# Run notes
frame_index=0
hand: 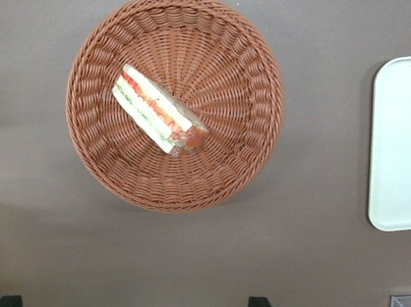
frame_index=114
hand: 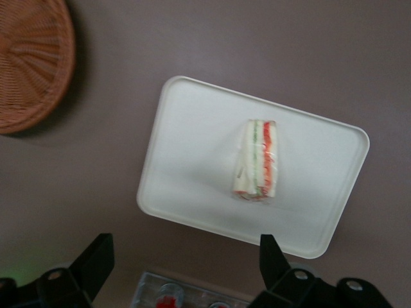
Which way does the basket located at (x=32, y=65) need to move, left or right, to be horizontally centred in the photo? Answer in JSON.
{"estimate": "right"}

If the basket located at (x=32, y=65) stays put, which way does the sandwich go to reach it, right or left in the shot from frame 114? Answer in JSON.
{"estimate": "left"}

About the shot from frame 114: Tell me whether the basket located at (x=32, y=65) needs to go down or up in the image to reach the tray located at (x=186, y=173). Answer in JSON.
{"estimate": "down"}

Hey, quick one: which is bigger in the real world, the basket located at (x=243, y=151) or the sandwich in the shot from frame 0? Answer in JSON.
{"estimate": "basket"}

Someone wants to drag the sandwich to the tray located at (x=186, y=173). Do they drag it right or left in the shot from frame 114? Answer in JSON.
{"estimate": "left"}

